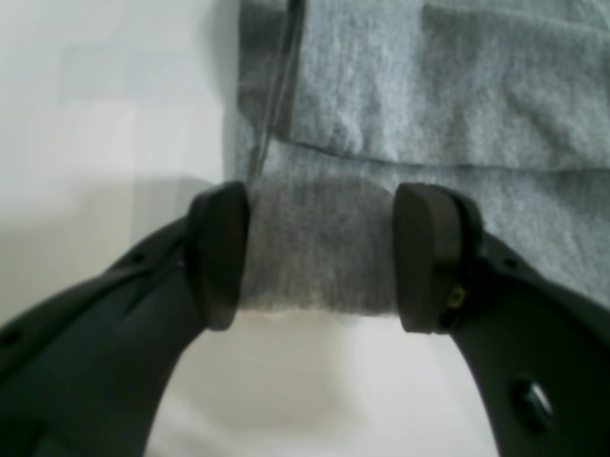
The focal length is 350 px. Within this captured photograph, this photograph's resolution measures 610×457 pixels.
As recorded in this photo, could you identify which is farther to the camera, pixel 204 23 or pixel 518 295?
pixel 204 23

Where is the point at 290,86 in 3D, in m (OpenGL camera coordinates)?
(-0.005, 0.049, -0.121)

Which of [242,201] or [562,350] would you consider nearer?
[562,350]

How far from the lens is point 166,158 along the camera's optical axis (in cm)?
13.6

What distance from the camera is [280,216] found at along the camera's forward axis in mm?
109

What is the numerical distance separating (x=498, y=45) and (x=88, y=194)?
0.161 metres

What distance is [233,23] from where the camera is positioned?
14.5 centimetres

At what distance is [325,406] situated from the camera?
11.4cm

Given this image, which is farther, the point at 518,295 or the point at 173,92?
the point at 173,92

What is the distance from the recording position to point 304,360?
11.8 centimetres

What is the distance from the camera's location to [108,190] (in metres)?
0.135

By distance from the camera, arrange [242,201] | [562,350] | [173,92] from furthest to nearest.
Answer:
[173,92] > [242,201] > [562,350]

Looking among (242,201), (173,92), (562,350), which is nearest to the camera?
(562,350)

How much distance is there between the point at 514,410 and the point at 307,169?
0.275 ft

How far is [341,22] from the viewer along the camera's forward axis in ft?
0.384

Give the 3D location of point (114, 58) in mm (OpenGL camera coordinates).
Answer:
(-78, 70, -147)

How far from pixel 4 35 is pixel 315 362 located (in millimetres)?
186

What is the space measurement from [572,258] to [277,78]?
0.116 meters

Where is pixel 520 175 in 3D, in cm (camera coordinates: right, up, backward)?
(7.1, 1.7, -10.9)

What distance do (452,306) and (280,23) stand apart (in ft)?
0.394

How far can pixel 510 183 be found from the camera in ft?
0.356

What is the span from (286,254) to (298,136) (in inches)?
1.52

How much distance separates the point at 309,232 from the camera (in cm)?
10.8
